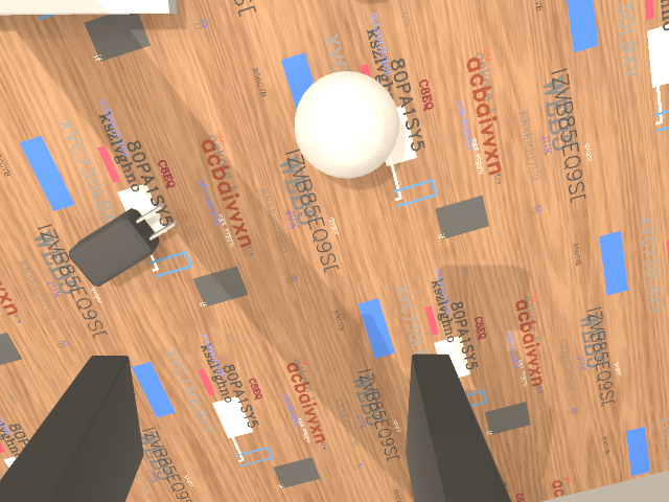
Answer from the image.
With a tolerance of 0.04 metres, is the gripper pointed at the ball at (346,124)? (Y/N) Y
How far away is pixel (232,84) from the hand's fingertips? About 0.267 metres
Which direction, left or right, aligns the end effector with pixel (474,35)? Right
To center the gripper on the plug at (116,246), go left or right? Left
